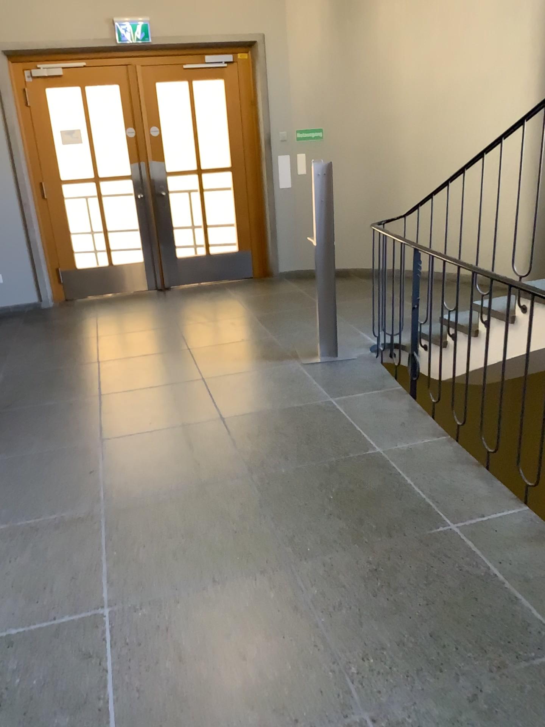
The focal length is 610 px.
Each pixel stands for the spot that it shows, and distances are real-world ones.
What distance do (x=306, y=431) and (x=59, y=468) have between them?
130cm

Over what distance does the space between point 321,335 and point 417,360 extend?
923 millimetres

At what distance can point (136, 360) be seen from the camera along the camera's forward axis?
4.57 metres

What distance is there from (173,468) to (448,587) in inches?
57.3

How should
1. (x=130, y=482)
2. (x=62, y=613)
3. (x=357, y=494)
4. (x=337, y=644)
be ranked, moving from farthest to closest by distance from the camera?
(x=130, y=482) → (x=357, y=494) → (x=62, y=613) → (x=337, y=644)

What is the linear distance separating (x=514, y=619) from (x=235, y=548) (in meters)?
1.04

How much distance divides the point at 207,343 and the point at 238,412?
4.32 ft

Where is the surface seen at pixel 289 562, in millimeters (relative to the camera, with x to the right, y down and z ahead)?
(70, 790, 2326)

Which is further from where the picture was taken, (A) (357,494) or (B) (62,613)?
(A) (357,494)

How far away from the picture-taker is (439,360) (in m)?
3.34

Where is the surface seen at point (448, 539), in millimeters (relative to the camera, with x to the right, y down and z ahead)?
(697, 724, 2393)

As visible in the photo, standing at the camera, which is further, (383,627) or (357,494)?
(357,494)

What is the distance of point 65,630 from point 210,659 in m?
0.53

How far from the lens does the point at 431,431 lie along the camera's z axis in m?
3.23

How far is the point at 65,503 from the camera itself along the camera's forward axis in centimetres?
280

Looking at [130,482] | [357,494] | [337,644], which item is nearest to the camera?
[337,644]

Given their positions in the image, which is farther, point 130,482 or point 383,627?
point 130,482

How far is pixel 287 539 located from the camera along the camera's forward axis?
2.46m

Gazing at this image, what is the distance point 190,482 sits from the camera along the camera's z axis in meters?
2.91

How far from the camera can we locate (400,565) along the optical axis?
2273mm

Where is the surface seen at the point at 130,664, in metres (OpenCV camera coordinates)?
(-0.44, 0.97, 1.91)

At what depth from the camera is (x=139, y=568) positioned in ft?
7.68

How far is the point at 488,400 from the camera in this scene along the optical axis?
283 centimetres
